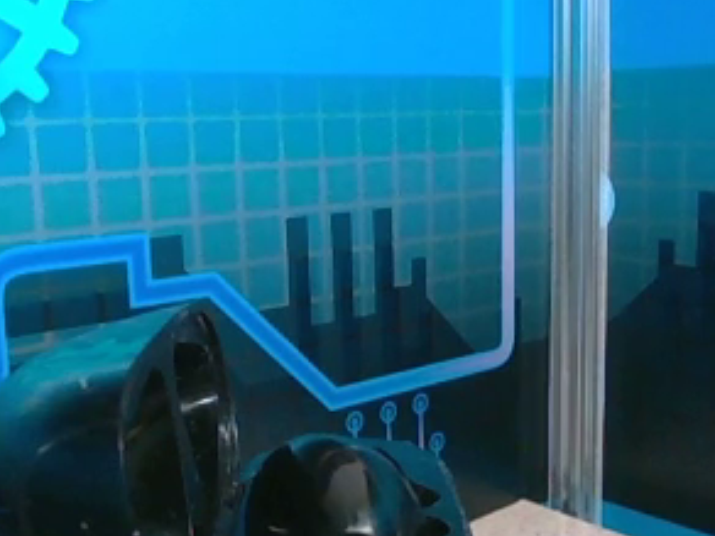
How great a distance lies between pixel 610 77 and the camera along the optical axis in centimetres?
87.2

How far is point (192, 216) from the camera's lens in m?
0.660

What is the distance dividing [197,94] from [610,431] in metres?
0.524

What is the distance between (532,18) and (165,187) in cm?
39.6

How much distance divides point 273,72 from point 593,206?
0.349 m

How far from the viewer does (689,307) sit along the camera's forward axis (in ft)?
2.757

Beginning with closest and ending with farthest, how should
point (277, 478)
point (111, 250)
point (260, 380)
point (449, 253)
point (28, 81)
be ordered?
point (277, 478)
point (28, 81)
point (111, 250)
point (260, 380)
point (449, 253)

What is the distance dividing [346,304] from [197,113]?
0.197 metres

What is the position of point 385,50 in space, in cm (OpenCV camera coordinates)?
(2.2, -17.2, 75.6)

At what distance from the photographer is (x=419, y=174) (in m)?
0.792

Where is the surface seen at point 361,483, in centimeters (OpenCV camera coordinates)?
(0.0, 1.6, 6.9)

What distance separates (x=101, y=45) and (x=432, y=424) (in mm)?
424

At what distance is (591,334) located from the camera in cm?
90.4

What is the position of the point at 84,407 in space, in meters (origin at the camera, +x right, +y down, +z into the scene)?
(-0.020, 0.010, 0.068)

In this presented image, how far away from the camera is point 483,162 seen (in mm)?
839

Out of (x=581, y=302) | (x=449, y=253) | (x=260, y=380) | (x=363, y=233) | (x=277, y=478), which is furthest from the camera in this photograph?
(x=581, y=302)

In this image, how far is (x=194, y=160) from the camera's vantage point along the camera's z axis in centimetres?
65.7

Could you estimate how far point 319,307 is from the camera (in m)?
0.738

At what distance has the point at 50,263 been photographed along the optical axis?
597 mm

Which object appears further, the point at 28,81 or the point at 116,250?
the point at 116,250

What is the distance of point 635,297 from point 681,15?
0.823 feet

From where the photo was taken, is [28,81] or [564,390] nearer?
[28,81]

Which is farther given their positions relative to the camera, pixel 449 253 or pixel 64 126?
pixel 449 253
